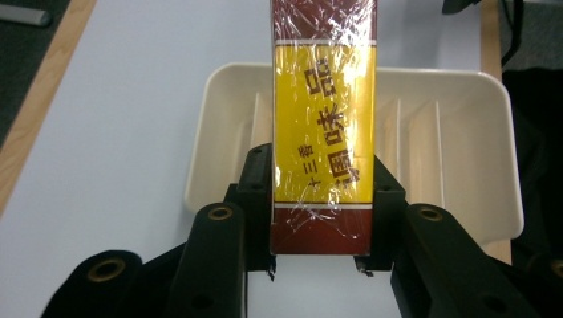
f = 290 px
<question>How far is pixel <187, 138> from where the picture was taken, in centimeters?</question>
<answer>around 32.8 cm</answer>
<question>Do you see a packet anywhere?</question>
<answer>yep</answer>
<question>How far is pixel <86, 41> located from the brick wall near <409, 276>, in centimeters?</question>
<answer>can't see any brick wall</answer>
<question>What is the distance between the camera and pixel <376, 277>, in centimeters?</question>
<answer>around 26.7 cm</answer>
